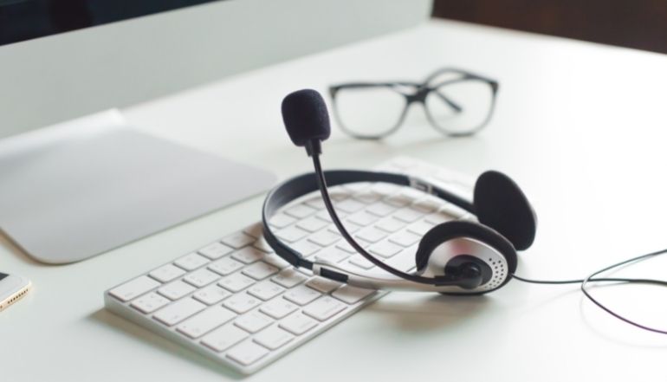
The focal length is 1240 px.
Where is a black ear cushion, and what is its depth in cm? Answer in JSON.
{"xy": [462, 232], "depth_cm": 78.3}
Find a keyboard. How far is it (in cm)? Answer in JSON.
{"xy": [281, 294], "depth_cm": 80.2}
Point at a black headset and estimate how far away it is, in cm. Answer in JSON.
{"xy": [438, 248], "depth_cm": 79.2}
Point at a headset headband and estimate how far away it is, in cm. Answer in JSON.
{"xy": [338, 178], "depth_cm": 95.7}
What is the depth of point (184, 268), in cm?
83.4
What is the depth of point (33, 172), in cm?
96.3
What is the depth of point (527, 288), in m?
0.822
